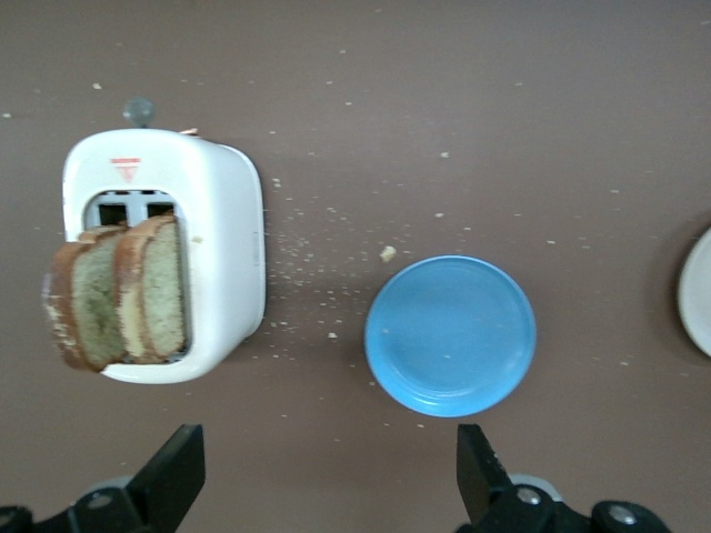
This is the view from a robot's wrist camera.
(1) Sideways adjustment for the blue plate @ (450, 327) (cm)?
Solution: Right 12.0 cm.
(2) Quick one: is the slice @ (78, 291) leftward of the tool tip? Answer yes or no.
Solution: Yes.
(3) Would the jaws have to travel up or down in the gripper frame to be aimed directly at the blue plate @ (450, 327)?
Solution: Down.
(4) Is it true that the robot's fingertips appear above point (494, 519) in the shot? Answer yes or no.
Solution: Yes.
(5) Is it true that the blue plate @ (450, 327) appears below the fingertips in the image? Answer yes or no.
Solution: No.
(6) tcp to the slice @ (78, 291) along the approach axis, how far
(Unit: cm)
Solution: About 14.0 cm.
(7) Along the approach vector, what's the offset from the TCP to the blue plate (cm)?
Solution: About 35.6 cm.
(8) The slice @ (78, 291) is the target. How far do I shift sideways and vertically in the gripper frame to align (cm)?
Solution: Left 18.8 cm and up 3.6 cm.
